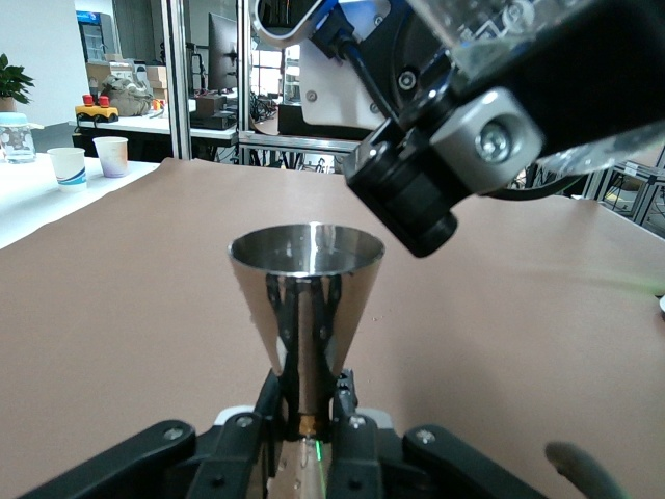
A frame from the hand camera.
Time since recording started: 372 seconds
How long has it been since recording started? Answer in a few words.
372 seconds
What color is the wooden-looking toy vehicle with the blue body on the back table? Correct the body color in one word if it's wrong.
Yellow
How much depth separates the steel cone cup seen at <306, 296> from the surface at <85, 276>? A rough figure will do.
0.43 m
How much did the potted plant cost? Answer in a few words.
Can't tell from the photo.
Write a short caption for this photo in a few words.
Robot gripper holding a shiny metal jigger
